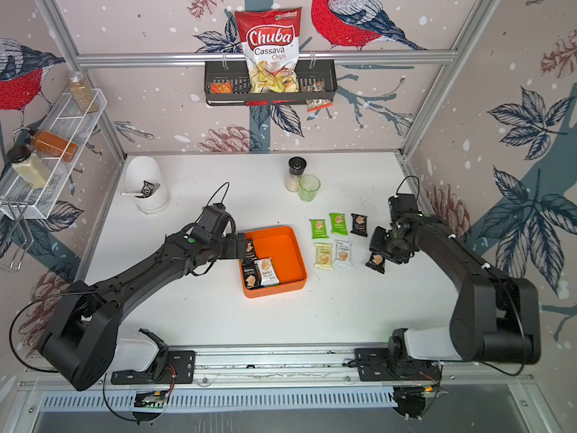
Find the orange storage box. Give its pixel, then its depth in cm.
(271, 261), 90.2 cm
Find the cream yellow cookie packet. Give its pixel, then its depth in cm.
(324, 260), 91.4 cm
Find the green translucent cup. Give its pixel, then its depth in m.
(308, 184), 1.072 m
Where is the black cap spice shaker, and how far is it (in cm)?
(296, 164), 103.1 cm
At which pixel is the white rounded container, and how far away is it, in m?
(143, 175), 1.028 m
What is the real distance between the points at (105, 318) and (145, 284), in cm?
23.6
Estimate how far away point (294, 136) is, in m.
1.236
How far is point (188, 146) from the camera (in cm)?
124.7
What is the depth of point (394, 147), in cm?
126.4
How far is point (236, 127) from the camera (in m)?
1.199
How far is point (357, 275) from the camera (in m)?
0.908
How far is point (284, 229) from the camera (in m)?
0.951
